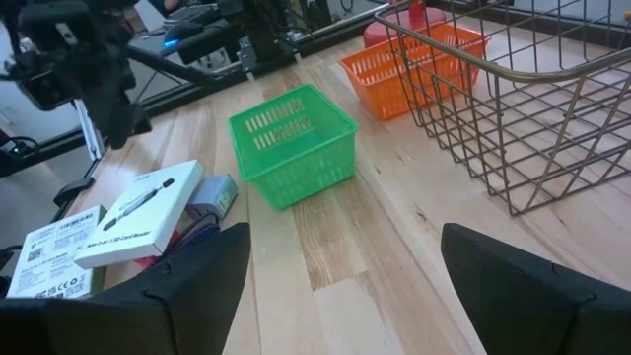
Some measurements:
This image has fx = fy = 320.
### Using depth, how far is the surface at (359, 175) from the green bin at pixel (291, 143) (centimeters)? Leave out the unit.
12.3

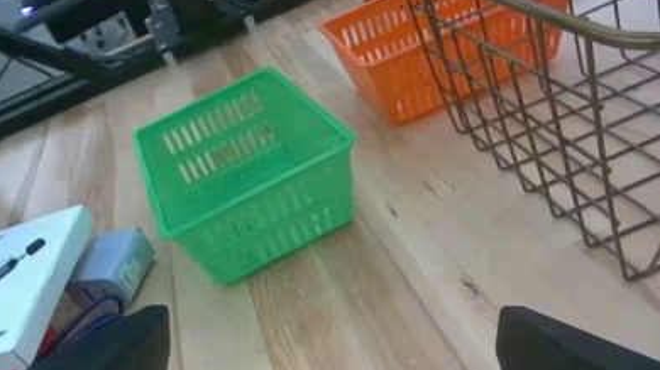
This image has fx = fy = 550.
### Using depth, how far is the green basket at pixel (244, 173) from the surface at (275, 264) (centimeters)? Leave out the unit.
11.3

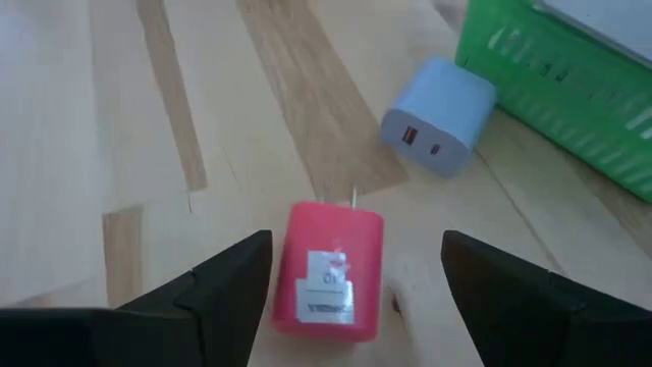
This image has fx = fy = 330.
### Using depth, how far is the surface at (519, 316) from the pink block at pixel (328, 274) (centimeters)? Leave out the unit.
5.1

